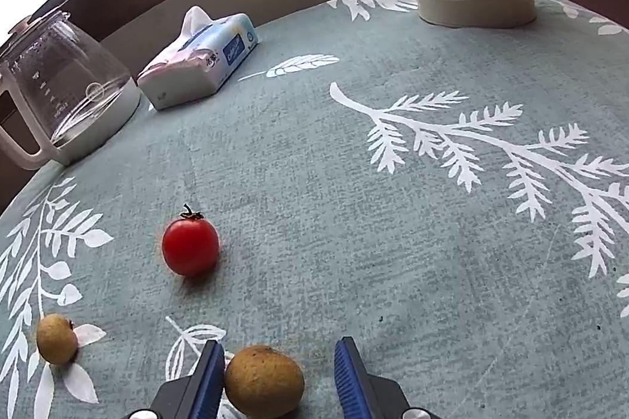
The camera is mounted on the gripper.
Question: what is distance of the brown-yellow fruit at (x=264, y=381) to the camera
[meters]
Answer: I'd estimate 0.110 meters.

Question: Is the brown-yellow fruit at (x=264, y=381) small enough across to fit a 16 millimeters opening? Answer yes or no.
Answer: no

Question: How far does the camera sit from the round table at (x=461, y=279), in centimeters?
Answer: I'd say 12.3 centimeters.

